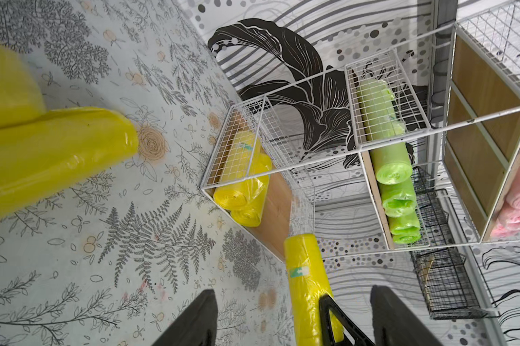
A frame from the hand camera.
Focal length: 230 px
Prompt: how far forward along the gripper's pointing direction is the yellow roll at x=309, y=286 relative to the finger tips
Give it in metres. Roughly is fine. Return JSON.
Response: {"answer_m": 0.14}

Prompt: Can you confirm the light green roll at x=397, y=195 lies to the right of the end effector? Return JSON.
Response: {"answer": true}

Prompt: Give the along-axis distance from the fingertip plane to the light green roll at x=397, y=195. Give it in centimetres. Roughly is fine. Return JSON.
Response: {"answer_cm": 22}

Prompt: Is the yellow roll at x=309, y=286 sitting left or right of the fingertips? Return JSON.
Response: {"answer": "right"}

